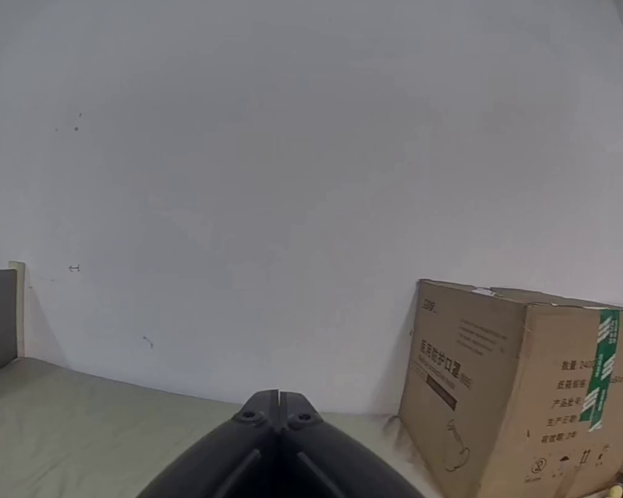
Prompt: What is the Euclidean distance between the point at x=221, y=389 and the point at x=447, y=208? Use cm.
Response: 103.3 centimeters

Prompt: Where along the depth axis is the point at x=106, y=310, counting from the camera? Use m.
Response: 1.118 meters

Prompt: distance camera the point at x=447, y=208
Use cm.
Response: 119.9 centimeters

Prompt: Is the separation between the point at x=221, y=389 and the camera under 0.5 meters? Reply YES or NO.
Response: NO

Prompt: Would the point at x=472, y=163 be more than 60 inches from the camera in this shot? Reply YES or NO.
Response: NO

